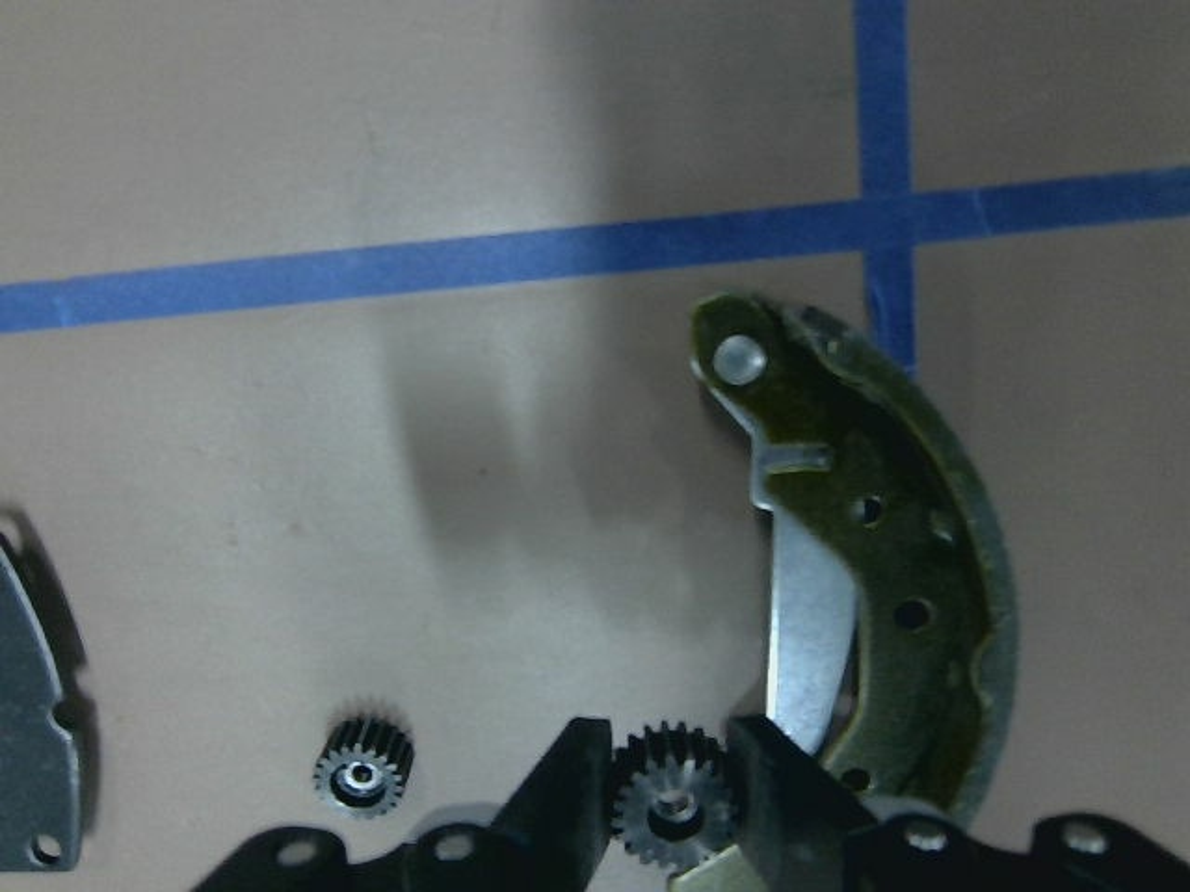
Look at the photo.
Hey, how wide's the small black toothed bearing gear @ (361,772)? (Unit: inches)

0.8 in

What's the camera's distance to the small black toothed bearing gear @ (361,772)? (Unit: inches)

8.2 in

